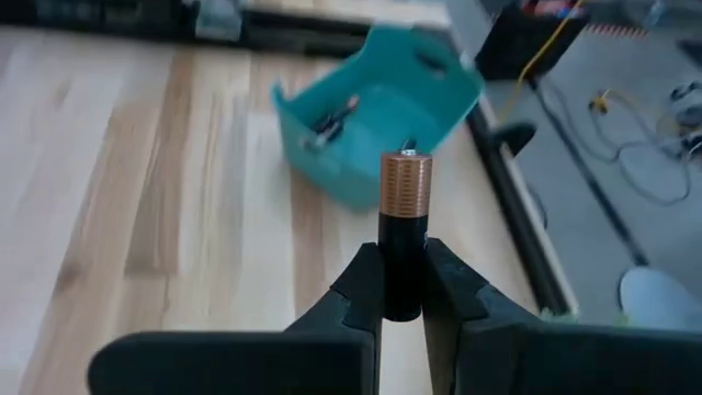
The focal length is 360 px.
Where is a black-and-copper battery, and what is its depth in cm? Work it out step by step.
Position in the image: (406, 170)
Edge pixels: (397, 321), (407, 150)
Size in pixels = √((407 - 397)² + (321 - 150)²) = 171 px
Actual size ≈ 5.0 cm
Distance = focal length × actual size / size in pixels = 360 × 5.0 / 171 = 10.5 cm
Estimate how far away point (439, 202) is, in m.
0.382
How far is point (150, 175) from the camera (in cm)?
32.8
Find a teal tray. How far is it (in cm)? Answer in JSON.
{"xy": [412, 86], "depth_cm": 43.4}
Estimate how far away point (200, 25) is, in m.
0.422
